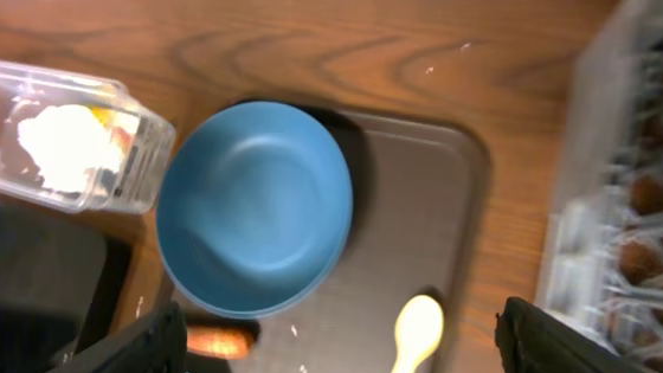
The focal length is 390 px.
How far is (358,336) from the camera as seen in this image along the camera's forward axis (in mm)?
352

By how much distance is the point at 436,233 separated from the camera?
1.157 feet

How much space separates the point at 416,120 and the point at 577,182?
0.500 ft

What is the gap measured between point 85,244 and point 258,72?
0.959 ft

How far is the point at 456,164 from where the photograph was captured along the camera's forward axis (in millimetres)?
361

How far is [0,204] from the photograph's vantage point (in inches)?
20.28

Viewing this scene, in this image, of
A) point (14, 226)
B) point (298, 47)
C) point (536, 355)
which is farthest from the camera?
point (14, 226)

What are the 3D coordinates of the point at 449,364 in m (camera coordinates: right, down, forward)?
(0.102, 0.153, 0.327)

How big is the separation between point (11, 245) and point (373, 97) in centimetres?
49.6

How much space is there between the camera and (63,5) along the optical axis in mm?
571

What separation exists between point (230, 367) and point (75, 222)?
27.4 centimetres

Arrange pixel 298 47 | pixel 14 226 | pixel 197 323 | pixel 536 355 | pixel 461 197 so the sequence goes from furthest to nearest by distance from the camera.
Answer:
pixel 14 226 → pixel 298 47 → pixel 197 323 → pixel 461 197 → pixel 536 355

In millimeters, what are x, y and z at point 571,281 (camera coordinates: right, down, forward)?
(160, 63, 251)

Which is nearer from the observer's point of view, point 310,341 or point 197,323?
point 310,341

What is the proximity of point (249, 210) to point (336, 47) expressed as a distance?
0.202 m

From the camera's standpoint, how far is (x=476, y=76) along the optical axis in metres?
0.375

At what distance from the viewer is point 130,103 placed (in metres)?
0.384

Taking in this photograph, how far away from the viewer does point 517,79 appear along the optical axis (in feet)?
1.192

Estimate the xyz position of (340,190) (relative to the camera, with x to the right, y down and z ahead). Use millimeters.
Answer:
(9, 3, 357)

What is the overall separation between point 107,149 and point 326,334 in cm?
33.0

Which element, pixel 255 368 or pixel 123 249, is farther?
pixel 123 249

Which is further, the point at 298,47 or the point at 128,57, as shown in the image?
the point at 128,57

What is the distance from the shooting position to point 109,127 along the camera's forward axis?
1.498ft
